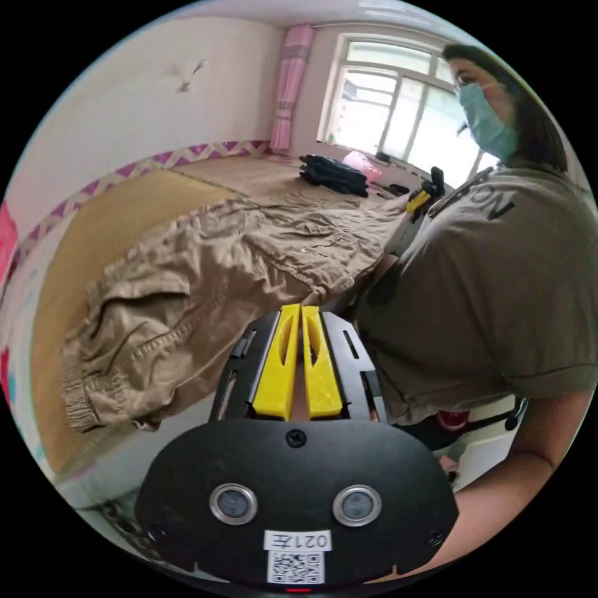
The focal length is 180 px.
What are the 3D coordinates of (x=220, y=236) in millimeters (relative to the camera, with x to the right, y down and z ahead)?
(-245, -206, 474)

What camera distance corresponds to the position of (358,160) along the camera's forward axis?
5.031 ft

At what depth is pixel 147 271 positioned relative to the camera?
0.349 m

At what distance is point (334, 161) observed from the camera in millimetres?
1148

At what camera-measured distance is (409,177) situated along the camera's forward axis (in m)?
1.793

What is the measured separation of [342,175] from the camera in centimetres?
120.3

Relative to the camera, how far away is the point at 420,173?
5.649ft

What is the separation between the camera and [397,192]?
167.9 centimetres

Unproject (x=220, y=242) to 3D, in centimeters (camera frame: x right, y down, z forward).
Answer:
(-23.4, -17.7, 45.2)

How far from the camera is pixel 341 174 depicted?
119.6cm

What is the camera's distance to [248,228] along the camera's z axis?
1.773 feet
